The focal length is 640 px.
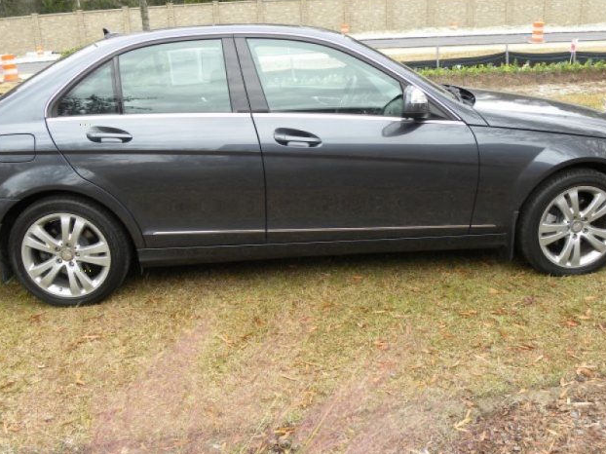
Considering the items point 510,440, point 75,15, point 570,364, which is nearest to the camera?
point 510,440

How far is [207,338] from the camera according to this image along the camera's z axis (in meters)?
3.70

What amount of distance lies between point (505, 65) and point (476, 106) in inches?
394

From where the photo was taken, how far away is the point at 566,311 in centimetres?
383

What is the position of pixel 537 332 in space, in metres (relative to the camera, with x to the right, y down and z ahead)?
(1.30, 0.59, 3.61)

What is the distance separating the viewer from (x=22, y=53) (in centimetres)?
3652

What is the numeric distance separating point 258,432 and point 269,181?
1558 mm

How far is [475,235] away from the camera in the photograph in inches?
163

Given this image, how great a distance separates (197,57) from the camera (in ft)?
12.9

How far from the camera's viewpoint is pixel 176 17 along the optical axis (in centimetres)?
3734

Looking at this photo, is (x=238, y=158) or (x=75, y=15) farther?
(x=75, y=15)

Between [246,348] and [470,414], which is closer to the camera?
[470,414]

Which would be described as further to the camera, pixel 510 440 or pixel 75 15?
pixel 75 15

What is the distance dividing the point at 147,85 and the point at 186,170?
0.60 m

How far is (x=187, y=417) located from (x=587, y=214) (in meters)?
2.78

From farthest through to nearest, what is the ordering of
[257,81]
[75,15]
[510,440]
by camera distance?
[75,15] > [257,81] > [510,440]

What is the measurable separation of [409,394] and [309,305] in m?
1.07

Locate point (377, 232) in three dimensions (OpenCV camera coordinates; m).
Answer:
(0.47, 0.03, 4.08)

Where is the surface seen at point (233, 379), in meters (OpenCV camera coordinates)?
(-0.36, 0.79, 3.29)

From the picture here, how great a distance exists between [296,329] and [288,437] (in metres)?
0.97

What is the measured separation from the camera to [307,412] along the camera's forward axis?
9.86 ft

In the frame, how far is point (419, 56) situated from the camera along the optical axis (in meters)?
21.4

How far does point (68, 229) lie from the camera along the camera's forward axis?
385 centimetres
